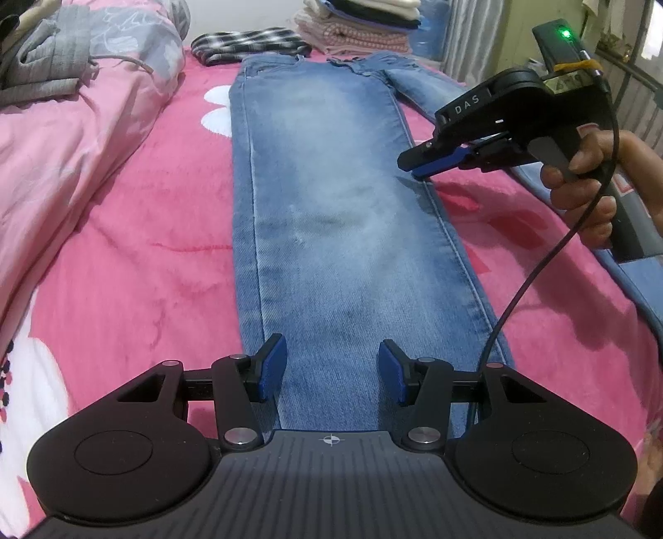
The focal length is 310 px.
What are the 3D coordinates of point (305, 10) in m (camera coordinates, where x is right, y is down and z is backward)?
(-0.070, -0.678, -0.596)

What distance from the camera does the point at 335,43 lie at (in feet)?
1.817

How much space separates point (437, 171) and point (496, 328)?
12.7 centimetres

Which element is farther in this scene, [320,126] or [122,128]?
[320,126]

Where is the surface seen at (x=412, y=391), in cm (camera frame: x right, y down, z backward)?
(2.6, 3.8, -9.3)

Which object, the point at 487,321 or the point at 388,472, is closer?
the point at 388,472

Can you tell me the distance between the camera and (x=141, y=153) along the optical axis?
23.9 cm

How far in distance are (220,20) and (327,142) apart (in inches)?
55.76

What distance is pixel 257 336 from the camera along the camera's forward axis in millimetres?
144

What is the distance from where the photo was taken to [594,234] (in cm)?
14.1

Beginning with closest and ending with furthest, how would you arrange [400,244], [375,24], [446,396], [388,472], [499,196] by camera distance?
[388,472], [446,396], [400,244], [499,196], [375,24]

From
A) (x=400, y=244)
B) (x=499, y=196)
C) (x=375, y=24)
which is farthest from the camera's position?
(x=375, y=24)

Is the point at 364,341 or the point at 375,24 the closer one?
the point at 364,341

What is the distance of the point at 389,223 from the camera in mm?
207

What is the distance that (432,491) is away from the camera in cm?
4.5

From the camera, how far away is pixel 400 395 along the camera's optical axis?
0.315 feet

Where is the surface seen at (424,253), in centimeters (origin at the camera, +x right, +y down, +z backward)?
(5.9, -1.2, -19.4)

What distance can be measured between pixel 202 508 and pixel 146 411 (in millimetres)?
34

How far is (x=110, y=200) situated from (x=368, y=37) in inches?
25.53

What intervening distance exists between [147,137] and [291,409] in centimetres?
30.0

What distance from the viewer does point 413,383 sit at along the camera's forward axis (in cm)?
9.3

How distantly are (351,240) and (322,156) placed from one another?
0.331 feet

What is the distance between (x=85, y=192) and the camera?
0.175 meters
